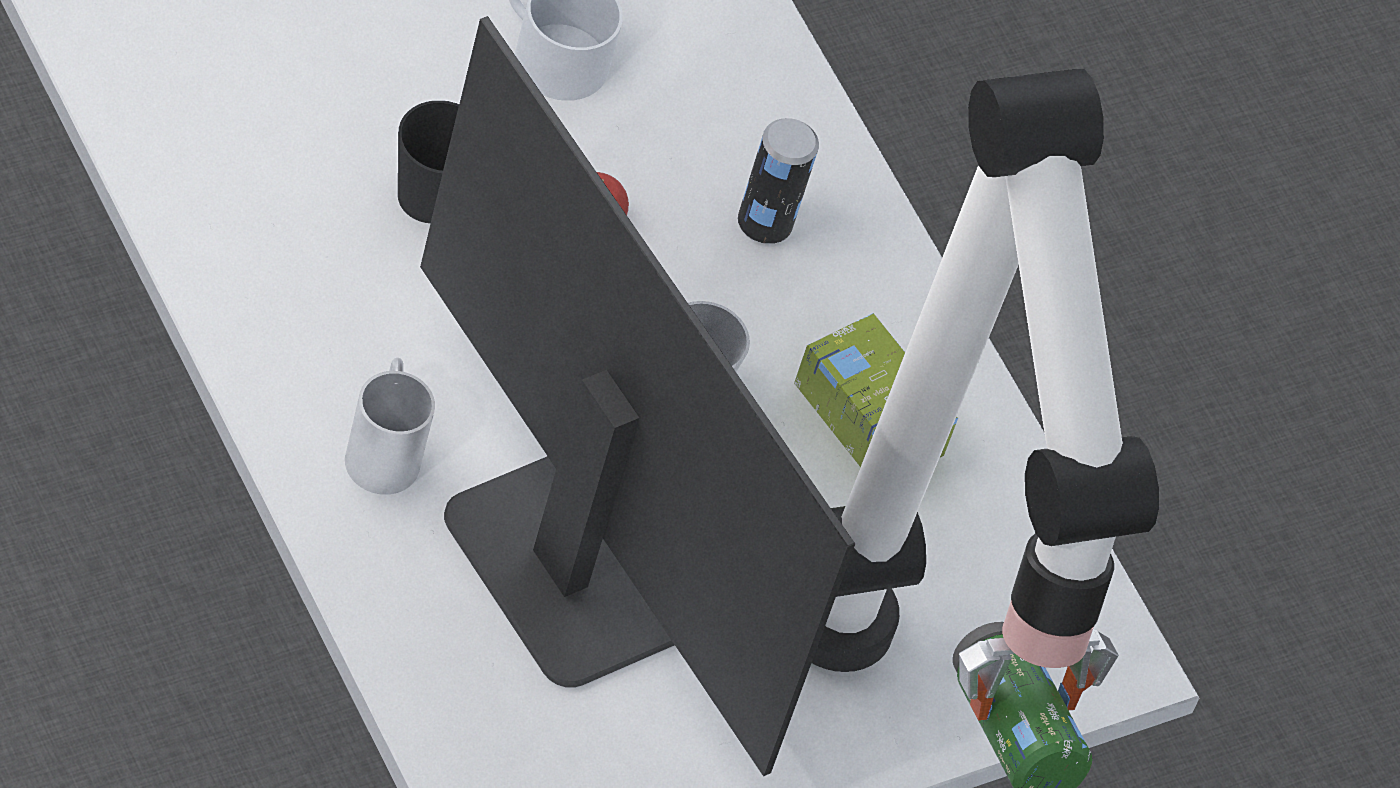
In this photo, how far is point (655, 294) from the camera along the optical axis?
493.6 centimetres

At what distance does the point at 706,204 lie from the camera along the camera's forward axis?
5543 mm

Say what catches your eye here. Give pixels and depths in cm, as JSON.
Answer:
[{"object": "can", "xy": [778, 181], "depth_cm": 544.5}, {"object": "jar", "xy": [1030, 723], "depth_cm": 481.8}]

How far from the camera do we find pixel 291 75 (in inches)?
218.16

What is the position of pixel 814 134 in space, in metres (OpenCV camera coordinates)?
(0.106, -0.239, 5.442)

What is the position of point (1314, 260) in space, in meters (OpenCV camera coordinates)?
(0.696, -0.151, 6.688)

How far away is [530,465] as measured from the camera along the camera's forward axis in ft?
17.48

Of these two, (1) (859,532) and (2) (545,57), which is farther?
(2) (545,57)

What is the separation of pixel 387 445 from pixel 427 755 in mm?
285

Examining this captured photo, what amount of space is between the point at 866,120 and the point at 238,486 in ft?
2.96

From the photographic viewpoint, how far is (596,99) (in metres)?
5.59

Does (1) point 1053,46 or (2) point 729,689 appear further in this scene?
(1) point 1053,46

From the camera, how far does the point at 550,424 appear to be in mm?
5211

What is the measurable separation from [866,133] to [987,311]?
811mm

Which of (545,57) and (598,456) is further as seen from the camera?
(545,57)

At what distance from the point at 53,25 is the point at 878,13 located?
149.6 centimetres

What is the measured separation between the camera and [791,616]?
16.180ft

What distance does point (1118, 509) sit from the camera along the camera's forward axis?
184.53 inches
